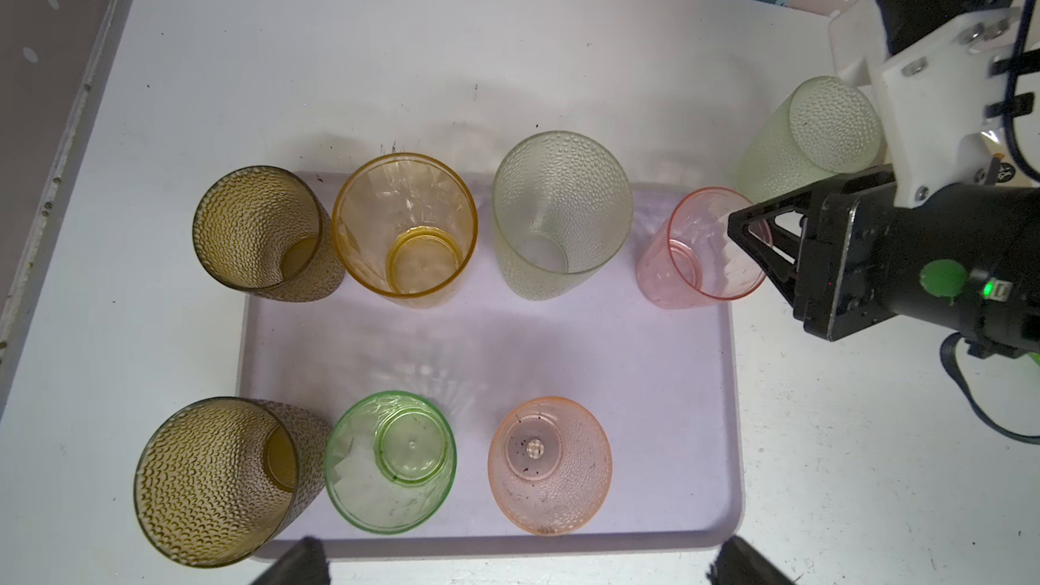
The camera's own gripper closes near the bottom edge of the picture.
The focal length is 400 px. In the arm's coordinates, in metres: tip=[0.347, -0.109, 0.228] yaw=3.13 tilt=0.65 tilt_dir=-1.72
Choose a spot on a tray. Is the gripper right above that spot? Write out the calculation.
Tray: at (483, 352)
Going straight down, the gripper lands at: (483, 453)
Gap right in the image: about -0.001 m
Gap up in the image: about 0.073 m
Image right, in the arm's axes = (cos(yaw), sin(yaw)) = (cos(3.13), sin(3.13)) = (-1.000, 0.012)
Image up, in the arm's axes = (-sin(yaw), cos(yaw)) = (-0.012, -1.000)
Move = gap right * image right + gap up * image up = -0.001 * (-1.000, 0.012) + 0.073 * (-0.012, -1.000) = (0.000, -0.073) m
Goal = tip + move = (0.347, -0.109) + (0.000, -0.073) = (0.347, -0.182) m
Distance to move = sqrt(0.000^2 + (-0.073)^2) = 0.073 m
Lined up (within 0.02 m)? 0.073 >= 0.02, so no
